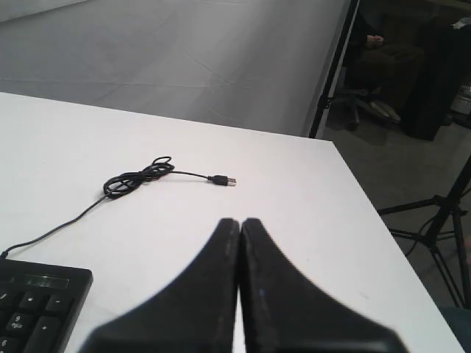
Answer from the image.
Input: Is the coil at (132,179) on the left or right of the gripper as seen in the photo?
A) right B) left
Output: B
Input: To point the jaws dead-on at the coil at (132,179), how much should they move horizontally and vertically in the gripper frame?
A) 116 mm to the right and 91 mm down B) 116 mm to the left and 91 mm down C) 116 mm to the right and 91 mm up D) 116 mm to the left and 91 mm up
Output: B
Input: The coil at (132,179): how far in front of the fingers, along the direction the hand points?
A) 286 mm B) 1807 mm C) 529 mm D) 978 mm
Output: A
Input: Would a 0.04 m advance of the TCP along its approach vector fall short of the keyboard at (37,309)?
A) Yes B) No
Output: A
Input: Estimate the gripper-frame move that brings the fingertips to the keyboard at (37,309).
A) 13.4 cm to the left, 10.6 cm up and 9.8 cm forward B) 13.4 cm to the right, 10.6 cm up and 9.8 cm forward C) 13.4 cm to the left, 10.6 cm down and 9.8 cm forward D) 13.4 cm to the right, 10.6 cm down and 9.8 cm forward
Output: C
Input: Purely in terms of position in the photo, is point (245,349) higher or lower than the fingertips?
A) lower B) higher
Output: A
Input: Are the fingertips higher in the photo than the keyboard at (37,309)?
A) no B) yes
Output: B
